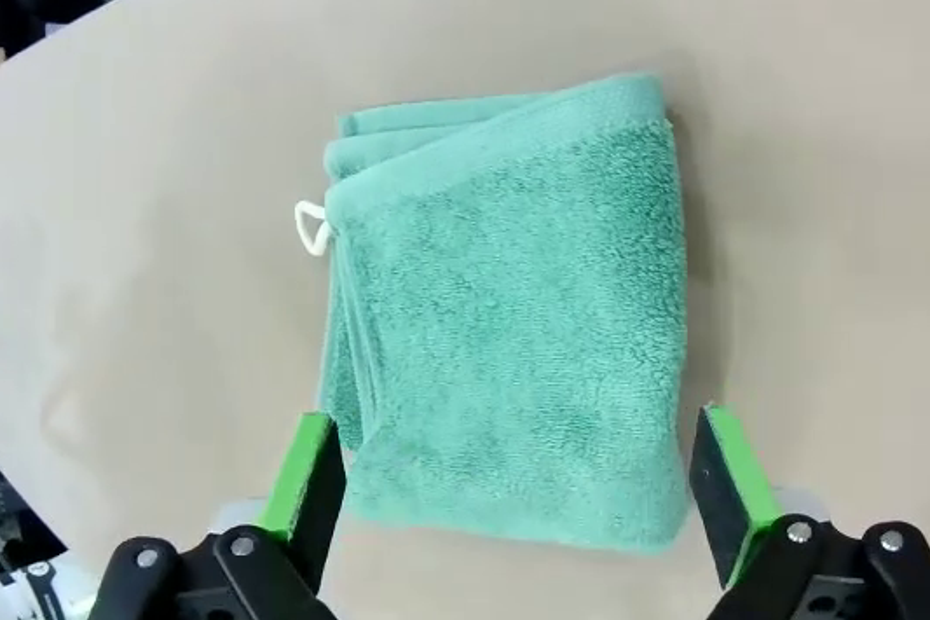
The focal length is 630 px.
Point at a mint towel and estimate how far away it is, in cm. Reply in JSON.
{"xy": [519, 336], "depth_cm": 25.2}
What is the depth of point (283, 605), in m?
0.08
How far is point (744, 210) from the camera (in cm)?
23.4
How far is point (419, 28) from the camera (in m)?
0.30
